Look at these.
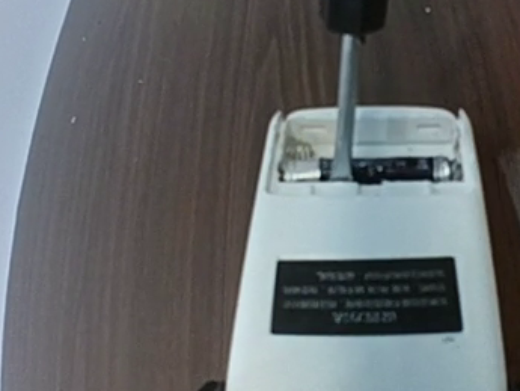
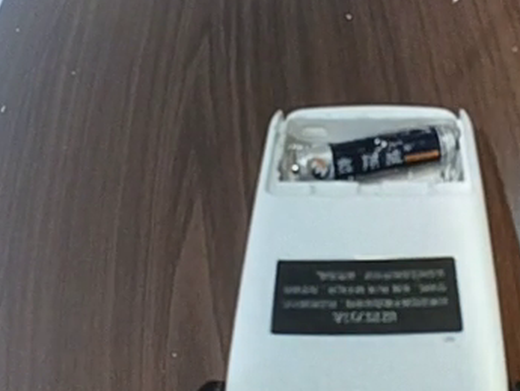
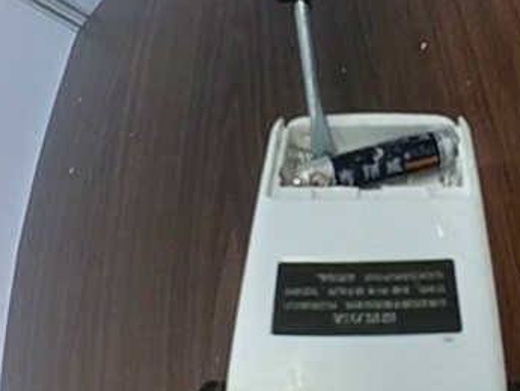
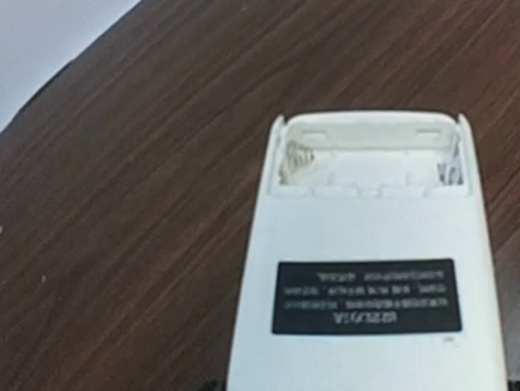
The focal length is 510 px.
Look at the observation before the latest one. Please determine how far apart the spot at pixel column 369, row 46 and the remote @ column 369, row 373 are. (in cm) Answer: 16.2
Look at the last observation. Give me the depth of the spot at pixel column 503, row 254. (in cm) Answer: 18.6
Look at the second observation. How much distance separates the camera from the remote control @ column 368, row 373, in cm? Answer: 8.7
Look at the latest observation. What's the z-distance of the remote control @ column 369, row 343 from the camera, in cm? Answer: 9.1
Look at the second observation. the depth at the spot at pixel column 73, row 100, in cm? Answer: 31.3
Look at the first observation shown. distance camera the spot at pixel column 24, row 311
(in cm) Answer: 42.7
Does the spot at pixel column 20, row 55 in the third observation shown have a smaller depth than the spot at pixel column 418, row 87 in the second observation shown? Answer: No
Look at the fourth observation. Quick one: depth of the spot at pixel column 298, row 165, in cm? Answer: 13.1
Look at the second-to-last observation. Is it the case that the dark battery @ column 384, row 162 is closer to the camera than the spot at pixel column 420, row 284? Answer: No
